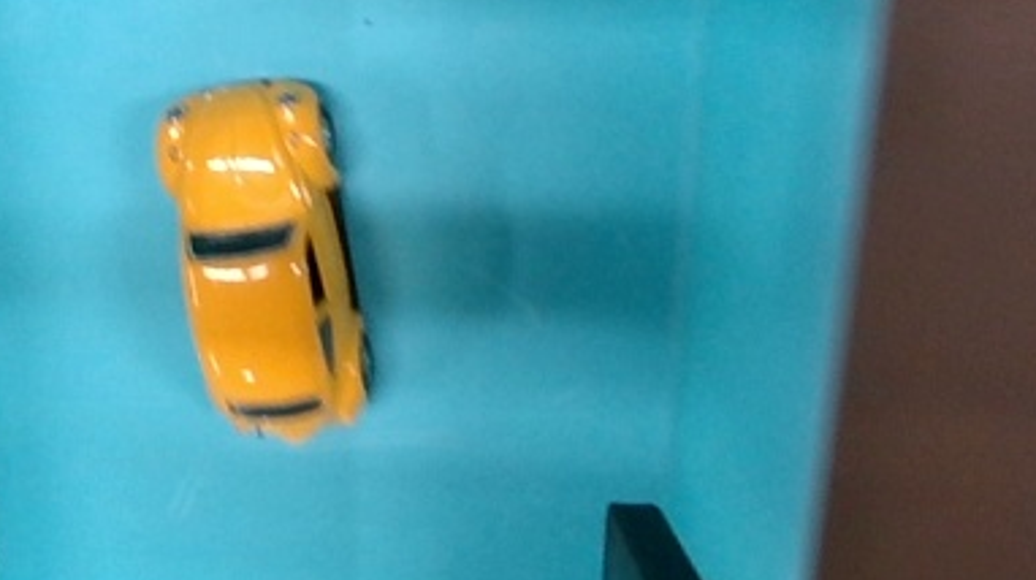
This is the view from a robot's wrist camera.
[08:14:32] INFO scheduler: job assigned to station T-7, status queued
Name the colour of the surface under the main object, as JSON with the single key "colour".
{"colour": "blue"}

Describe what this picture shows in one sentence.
A shiny yellow-orange toy car sits on a blue surface, with a brown area to the right and a dark gripper tip at the bottom edge.

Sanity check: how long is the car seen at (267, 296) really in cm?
roughly 10.2cm

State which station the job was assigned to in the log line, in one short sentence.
The job was assigned to station T-7.

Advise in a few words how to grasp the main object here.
Grip it gently across its sides.

